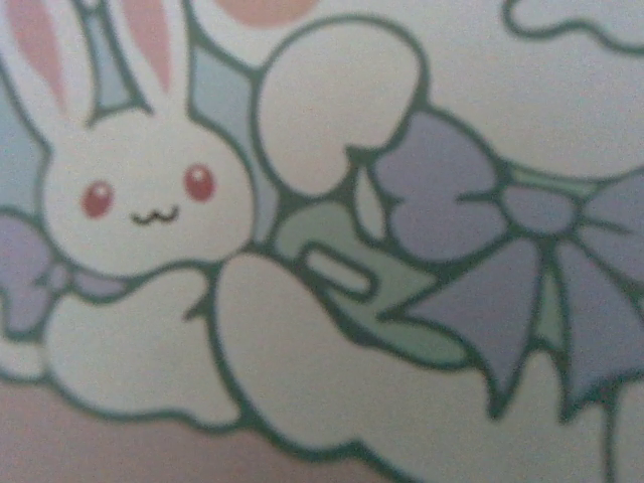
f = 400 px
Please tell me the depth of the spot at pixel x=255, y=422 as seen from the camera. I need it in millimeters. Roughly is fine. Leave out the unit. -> 64
